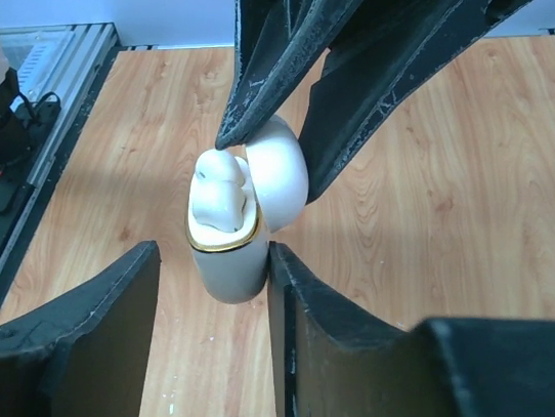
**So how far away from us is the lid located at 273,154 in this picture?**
12 cm

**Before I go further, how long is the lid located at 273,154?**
3 cm

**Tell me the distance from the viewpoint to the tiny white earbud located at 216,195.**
12 cm

